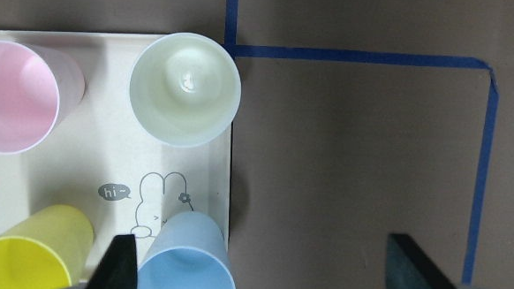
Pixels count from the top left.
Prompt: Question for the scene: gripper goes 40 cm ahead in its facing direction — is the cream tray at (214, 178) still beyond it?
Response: no

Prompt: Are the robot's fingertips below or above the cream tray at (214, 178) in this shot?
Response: below

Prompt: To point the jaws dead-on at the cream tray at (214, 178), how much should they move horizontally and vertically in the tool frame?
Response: 3.2 cm left; 4.1 cm down

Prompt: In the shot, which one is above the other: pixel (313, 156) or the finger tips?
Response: pixel (313, 156)

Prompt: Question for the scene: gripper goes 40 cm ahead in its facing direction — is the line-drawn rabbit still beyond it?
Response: no

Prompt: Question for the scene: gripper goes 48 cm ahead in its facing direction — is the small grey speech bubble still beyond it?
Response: no

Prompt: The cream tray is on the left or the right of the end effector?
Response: left

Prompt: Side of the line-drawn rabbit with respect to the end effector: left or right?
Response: left

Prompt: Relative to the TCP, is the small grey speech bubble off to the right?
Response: no

